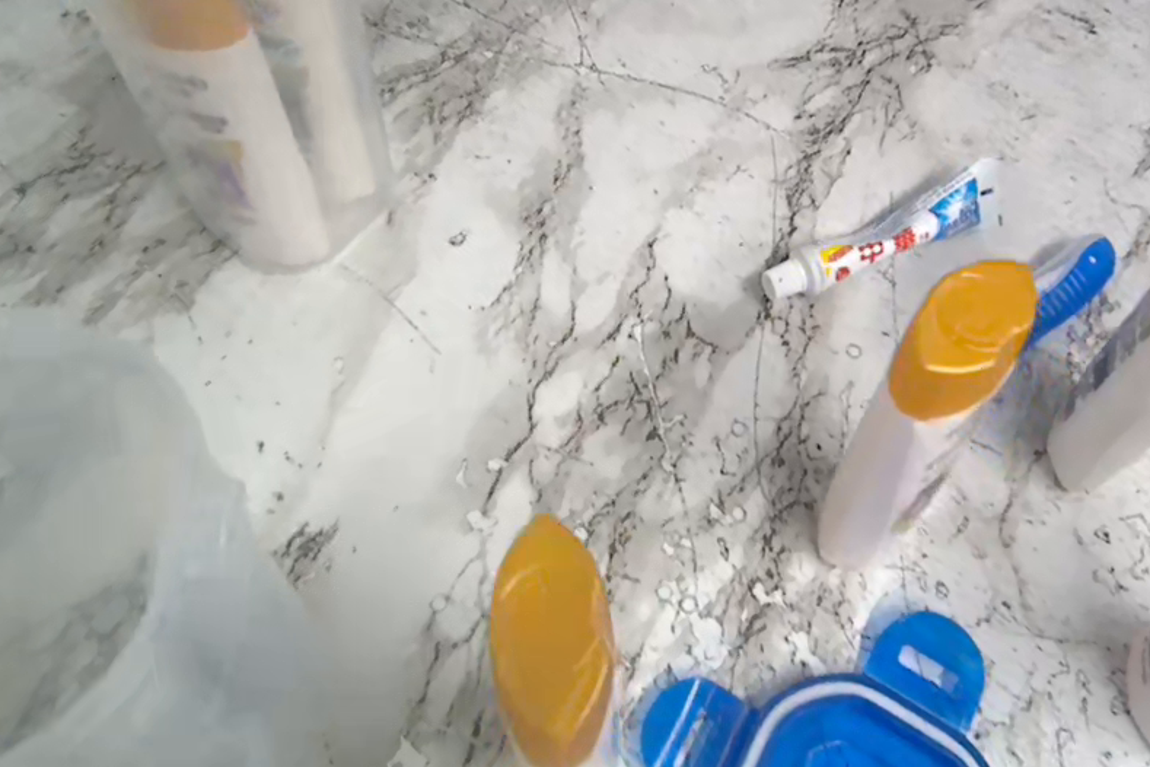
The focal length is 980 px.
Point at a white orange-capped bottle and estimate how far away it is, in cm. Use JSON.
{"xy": [556, 661], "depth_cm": 17.6}
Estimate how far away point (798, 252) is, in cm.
35.4
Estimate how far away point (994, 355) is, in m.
0.219
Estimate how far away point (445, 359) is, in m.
0.336
